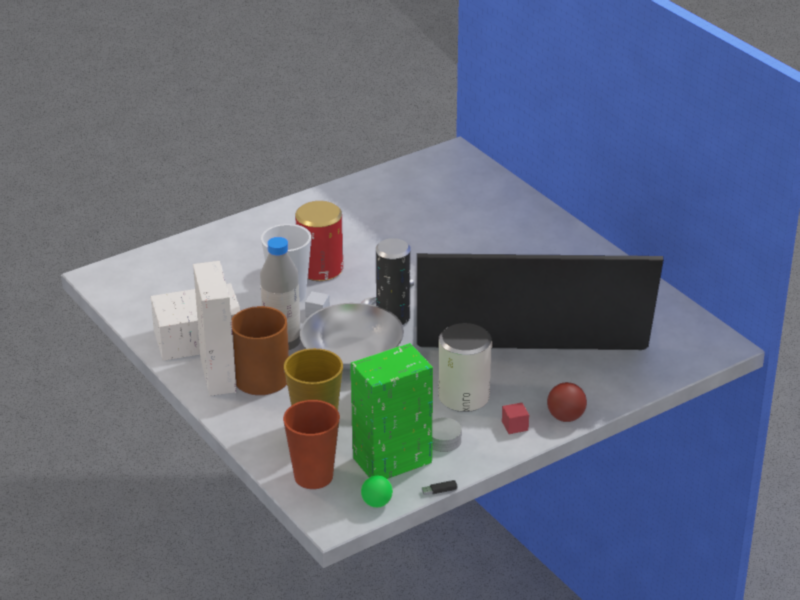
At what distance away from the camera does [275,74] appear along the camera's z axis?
5196 mm

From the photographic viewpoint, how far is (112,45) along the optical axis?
17.539 ft

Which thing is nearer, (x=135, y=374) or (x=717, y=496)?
(x=717, y=496)

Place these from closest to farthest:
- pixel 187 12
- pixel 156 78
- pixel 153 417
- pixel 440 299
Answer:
pixel 440 299, pixel 153 417, pixel 156 78, pixel 187 12

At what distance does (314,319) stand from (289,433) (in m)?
0.358

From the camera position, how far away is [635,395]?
105.02 inches

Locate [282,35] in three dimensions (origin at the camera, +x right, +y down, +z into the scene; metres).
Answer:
(-0.346, -0.778, 5.396)

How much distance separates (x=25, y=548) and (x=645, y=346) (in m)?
1.442

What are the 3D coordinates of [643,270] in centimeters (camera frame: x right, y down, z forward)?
(34.5, -4.2, 259.9)

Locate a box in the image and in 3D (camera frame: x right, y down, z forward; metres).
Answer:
(392, 412), at (-0.010, 0.150, 2.453)

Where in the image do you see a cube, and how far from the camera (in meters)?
(515,418), 2.580 meters

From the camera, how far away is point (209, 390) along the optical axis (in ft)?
8.734

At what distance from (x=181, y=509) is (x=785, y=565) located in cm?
119.4

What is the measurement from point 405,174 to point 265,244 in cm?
45.5

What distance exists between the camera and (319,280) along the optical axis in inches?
114.36

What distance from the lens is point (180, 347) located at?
2.733 m

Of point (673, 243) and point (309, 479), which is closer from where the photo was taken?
point (309, 479)

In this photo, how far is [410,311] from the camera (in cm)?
281.3

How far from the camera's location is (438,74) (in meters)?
5.194
